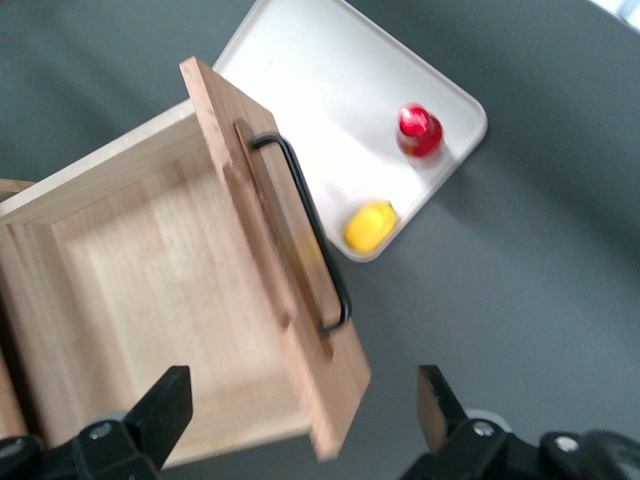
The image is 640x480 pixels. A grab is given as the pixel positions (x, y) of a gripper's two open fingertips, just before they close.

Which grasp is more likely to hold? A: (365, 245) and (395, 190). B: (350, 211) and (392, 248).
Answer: B

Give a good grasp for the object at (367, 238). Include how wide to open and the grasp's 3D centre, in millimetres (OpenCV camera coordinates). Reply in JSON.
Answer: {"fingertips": [[354, 210], [391, 245]], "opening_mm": 73, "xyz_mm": [69, -18, 552]}

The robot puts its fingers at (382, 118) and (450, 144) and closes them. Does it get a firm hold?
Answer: Yes

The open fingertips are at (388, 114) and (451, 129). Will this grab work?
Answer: Yes

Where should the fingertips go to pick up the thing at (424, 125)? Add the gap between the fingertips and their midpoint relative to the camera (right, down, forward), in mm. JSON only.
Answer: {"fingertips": [[390, 139], [444, 127]], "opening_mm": 55, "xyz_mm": [95, -110, 395]}

